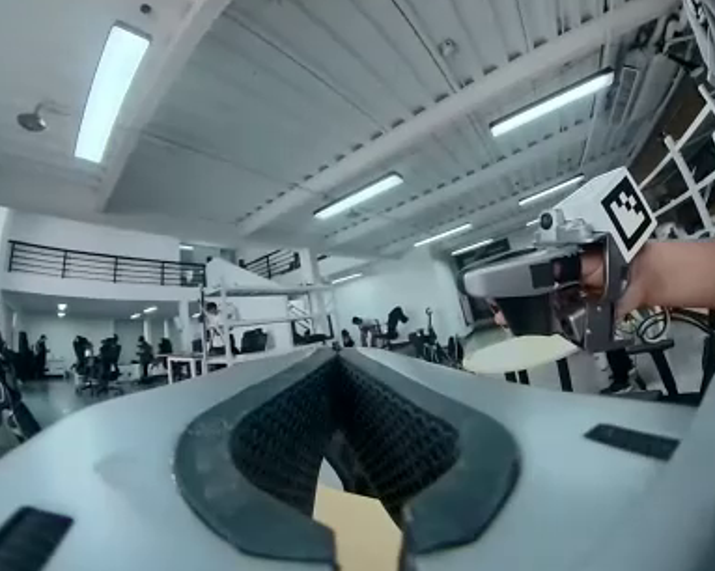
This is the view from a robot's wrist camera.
What's the z-distance of the surface at (x=290, y=103) from the camera? Give it in centimetres. Write numbers in words. Answer: one hundred seventy-three centimetres
Who's farther from the camera here, the surface at (x=256, y=125) or the surface at (x=351, y=170)? Answer: the surface at (x=351, y=170)
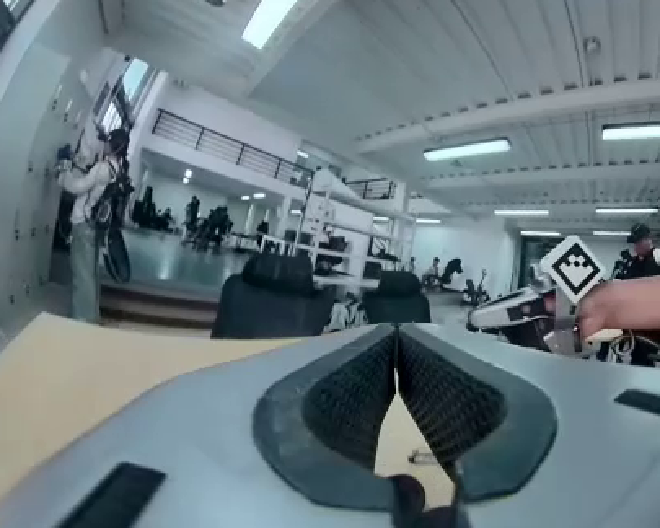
What's the z-distance of the surface at (x=383, y=39) from the camera? Give it in centimetres. Write numbers in words. Answer: one hundred forty-four centimetres
Who's farther from the camera here, the surface at (x=382, y=127) or the surface at (x=328, y=62)? Answer: the surface at (x=382, y=127)
